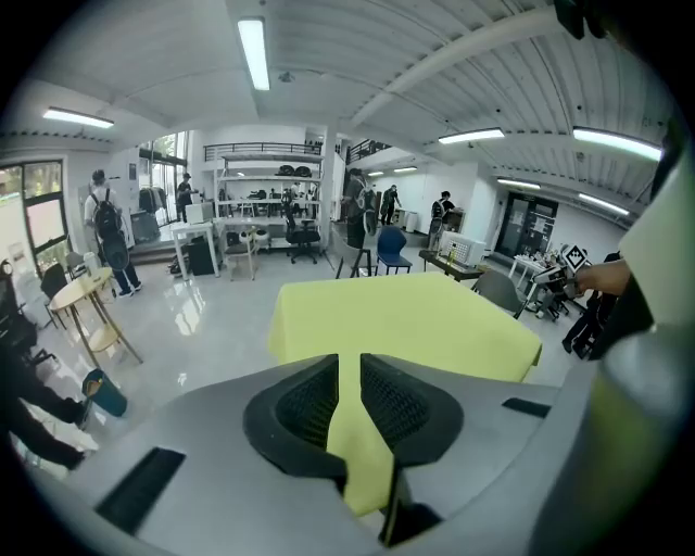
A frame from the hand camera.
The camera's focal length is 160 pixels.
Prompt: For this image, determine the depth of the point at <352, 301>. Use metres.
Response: Approximately 0.61 metres

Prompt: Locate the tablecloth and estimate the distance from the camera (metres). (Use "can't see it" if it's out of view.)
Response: <402, 315>, 0.56 metres

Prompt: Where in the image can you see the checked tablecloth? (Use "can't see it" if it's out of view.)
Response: can't see it

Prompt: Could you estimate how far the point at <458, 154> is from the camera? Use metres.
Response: Approximately 3.96 metres

